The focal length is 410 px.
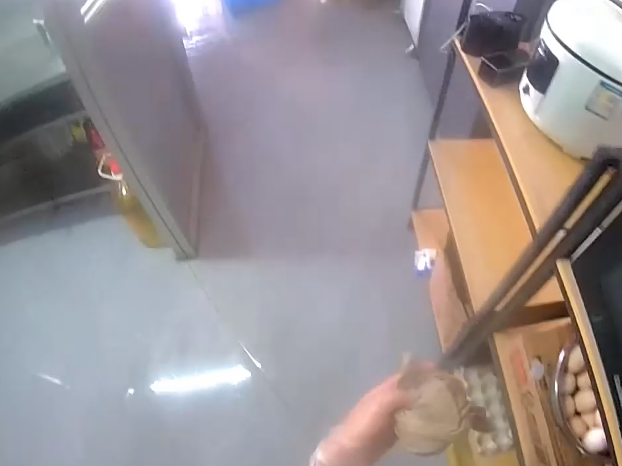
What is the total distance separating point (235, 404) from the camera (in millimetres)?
1221

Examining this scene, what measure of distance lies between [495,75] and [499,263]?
0.431m

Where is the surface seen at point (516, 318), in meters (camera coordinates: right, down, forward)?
(0.397, 0.164, 0.705)

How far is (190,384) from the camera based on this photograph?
4.238 ft

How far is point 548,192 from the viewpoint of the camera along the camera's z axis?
21.80 inches

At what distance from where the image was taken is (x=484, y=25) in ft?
2.387

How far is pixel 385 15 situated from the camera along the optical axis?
87.79 inches

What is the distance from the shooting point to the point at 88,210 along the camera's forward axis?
195.5cm

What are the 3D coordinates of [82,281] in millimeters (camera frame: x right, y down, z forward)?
(-1088, 181, 1676)

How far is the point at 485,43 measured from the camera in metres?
0.728

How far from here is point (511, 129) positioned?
64.1cm

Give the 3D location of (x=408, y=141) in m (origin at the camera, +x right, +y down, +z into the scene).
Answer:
(0.431, -0.426, 1.787)

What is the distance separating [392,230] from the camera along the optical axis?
1.465 m
